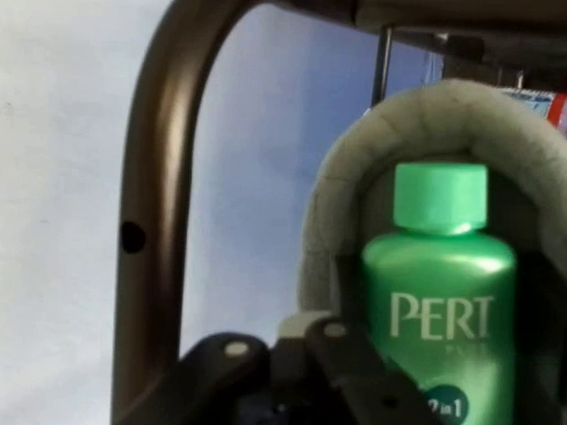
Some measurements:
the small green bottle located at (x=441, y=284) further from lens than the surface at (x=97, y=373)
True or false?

False.

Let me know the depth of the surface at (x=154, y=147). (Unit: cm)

13.7 centimetres.

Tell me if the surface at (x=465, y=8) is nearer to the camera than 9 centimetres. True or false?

False.

